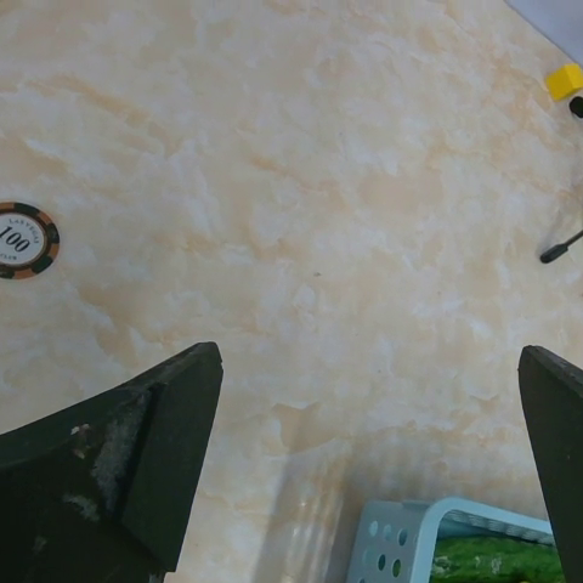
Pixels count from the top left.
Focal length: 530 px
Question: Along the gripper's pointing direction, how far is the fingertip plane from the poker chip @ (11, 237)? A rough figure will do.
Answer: 0.11 meters

